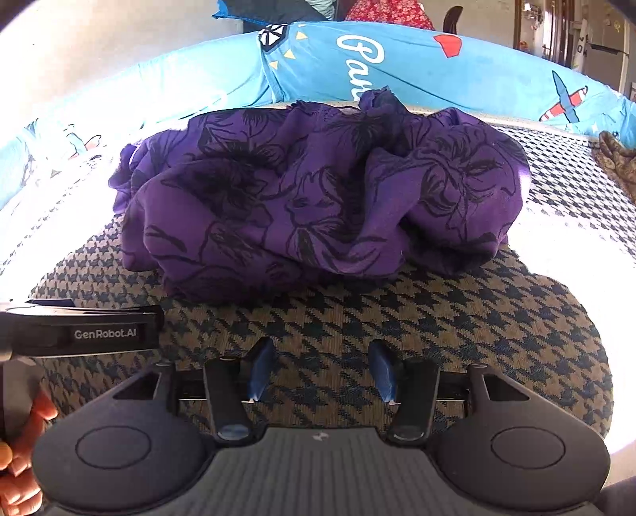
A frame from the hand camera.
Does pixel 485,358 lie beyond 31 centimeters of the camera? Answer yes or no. No.
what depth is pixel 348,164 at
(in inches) Approximately 6.8 inches.
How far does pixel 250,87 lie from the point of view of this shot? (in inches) Approximately 17.7 inches.
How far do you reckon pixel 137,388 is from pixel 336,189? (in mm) Approximately 134 millimeters.
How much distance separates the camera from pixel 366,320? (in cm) Approximately 18.7 centimeters.
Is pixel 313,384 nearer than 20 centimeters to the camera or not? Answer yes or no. Yes.
